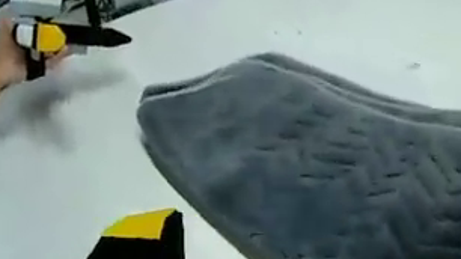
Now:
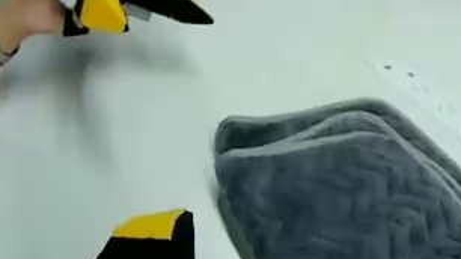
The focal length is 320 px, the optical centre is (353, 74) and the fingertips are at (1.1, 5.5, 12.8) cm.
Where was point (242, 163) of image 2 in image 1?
[153, 106]
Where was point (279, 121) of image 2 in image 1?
[186, 83]
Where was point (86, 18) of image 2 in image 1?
[41, 46]
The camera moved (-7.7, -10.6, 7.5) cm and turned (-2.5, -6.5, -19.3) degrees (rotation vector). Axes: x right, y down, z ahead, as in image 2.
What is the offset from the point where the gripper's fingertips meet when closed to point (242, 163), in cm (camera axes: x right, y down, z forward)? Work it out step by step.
Match in image 1: (153, 106)
Lens distortion: too large to triangulate
Estimated depth ≈ 21.1 cm
Right of the camera ≈ -7.9 cm
Down from the camera ≈ 6.3 cm
From the fingertips = (right, down, depth) − fingertips = (-7.9, 6.3, 21.1) − (1.1, 5.5, 12.8) = (-9.0, 0.8, 8.3) cm
If I closed now, would that point be between the fingertips? no
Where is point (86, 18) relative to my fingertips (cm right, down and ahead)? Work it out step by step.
Match in image 1: (41, 46)
Lens distortion: too large to triangulate
Estimated depth ≈ 17.7 cm
Right of the camera ≈ -20.4 cm
Down from the camera ≈ -4.3 cm
From the fingertips = (right, down, depth) − fingertips = (-20.4, -4.3, 17.7) − (1.1, 5.5, 12.8) = (-21.5, -9.8, 4.9) cm
If I closed now, would that point be between the fingertips? no
